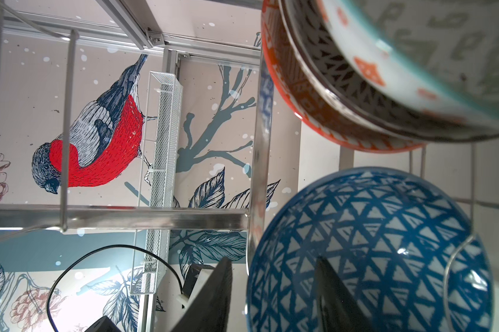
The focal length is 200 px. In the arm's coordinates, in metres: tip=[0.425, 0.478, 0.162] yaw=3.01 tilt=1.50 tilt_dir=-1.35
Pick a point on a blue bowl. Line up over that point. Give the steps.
Blue bowl: at (371, 218)
Going straight down, the gripper lands at: (271, 265)
Error right in the image ≈ -0.006 m, ignoring height (the point only appears right of the landing spot because of the viewpoint)
Error up in the image ≈ 0.031 m
Image right, in the arm's axes = (cos(yaw), sin(yaw)) = (cos(3.01), sin(3.01)) = (-0.991, 0.131)
Image up, in the arm's axes = (-sin(yaw), cos(yaw)) = (-0.131, -0.991)
Move = error right · image right + error up · image up = -0.006 · (-0.991, 0.131) + 0.031 · (-0.131, -0.991) = (0.002, -0.032) m
New position = tip + move = (0.425, 0.478) + (0.002, -0.032) = (0.427, 0.446) m
Length of the move = √(0.002² + (-0.032)²) = 0.032 m
Lined up before the move (within 0.02 m)? 0.032 ≥ 0.02, so no
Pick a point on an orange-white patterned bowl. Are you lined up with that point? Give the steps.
Orange-white patterned bowl: at (322, 118)
Going straight down, the gripper lands at: (271, 265)
Error right in the image ≈ 0.048 m
Error up in the image ≈ 0.048 m
Image right, in the arm's axes = (cos(yaw), sin(yaw)) = (cos(3.01), sin(3.01)) = (-0.991, 0.131)
Image up, in the arm's axes = (-sin(yaw), cos(yaw)) = (-0.131, -0.991)
Move = error right · image right + error up · image up = 0.048 · (-0.991, 0.131) + 0.048 · (-0.131, -0.991) = (-0.054, -0.041) m
New position = tip + move = (0.425, 0.478) + (-0.054, -0.041) = (0.371, 0.437) m
Length of the move = √((-0.054)² + (-0.041)²) = 0.068 m
Lined up (within 0.02 m)? 0.068 ≥ 0.02, so no
